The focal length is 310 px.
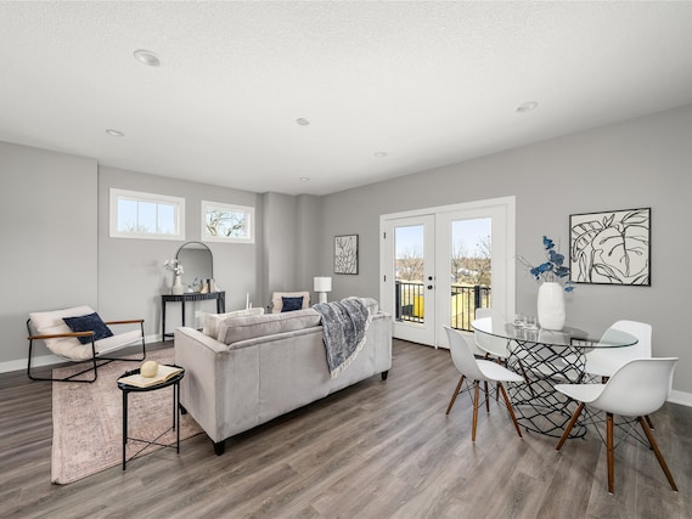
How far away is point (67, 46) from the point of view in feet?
6.28

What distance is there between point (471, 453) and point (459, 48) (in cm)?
270

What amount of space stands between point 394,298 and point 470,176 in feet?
7.27

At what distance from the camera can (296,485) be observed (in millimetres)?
1768

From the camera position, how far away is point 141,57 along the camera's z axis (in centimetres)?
205

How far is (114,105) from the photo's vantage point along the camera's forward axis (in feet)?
8.76

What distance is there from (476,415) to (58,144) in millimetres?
5118

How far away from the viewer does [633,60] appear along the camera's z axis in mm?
2258

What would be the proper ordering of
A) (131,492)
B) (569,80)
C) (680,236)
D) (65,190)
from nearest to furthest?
(131,492) < (569,80) < (680,236) < (65,190)

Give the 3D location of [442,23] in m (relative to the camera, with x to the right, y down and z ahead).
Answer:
(0.56, -1.40, 1.86)

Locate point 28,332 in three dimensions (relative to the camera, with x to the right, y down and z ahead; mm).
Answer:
(-3798, 871, 3474)

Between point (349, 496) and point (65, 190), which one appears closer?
point (349, 496)

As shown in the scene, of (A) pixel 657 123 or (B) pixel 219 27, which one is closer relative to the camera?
(B) pixel 219 27

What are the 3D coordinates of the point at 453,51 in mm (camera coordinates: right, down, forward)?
(705, -1389, 2107)

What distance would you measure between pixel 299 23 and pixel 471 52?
3.78 ft

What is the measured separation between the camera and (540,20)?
1.86m

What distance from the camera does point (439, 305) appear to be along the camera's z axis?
4700 millimetres

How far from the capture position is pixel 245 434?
2.29 meters

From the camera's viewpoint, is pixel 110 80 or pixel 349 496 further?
pixel 110 80

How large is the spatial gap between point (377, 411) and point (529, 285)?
245 centimetres

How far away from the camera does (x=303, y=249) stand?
6.40m

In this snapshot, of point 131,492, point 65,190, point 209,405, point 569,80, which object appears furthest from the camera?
point 65,190

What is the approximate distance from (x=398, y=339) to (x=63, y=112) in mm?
5134
